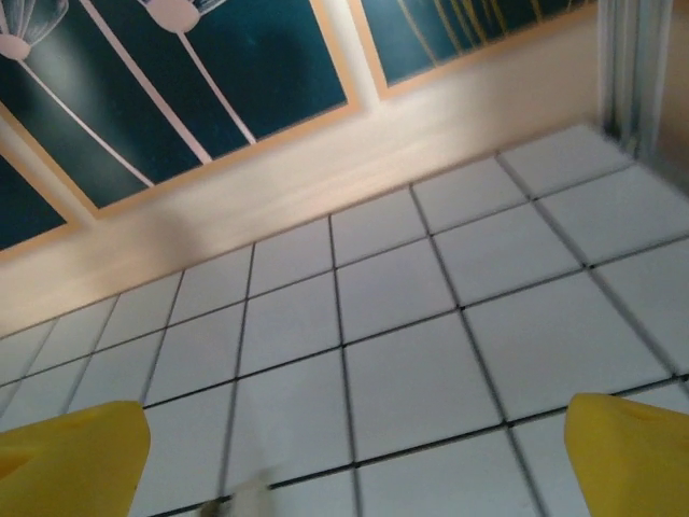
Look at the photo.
Can you tell how far pixel <687, 351> is from the camera?
1) 459 mm
2) 251 mm
3) 1535 mm
4) 840 mm
2
How far is pixel <575, 72> from me, looking through this camera?
1) 726 mm
2) 435 mm
3) 1214 mm
2
camera to pixel <395, 414> distance pls
1) 292 mm
2) 36 mm
3) 72 mm
4) 145 mm
1
depth from camera for pixel <265, 374>
1) 362 mm
2) 170 mm
3) 772 mm
1
